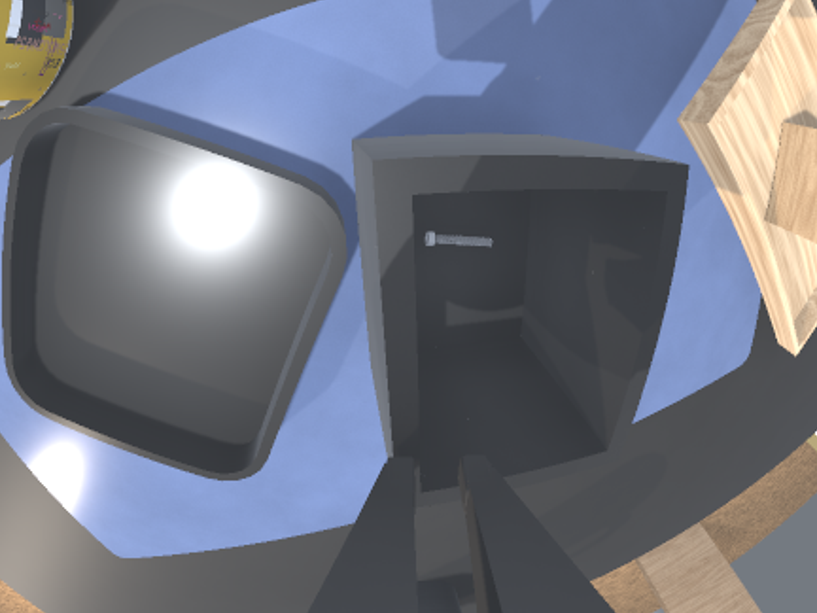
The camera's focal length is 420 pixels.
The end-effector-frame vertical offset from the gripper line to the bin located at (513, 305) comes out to 1.9 centimetres up.
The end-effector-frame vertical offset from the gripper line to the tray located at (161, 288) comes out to 3.6 centimetres up.
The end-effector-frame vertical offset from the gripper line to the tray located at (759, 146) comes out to 12.1 centimetres up.
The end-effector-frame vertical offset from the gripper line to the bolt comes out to 5.2 centimetres up.
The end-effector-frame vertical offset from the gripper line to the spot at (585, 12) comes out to 16.3 centimetres up.
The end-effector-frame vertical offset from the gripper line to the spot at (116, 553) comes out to 19.3 centimetres down.
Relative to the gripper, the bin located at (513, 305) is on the right.
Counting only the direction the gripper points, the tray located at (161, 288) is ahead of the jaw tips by 6.8 centimetres.
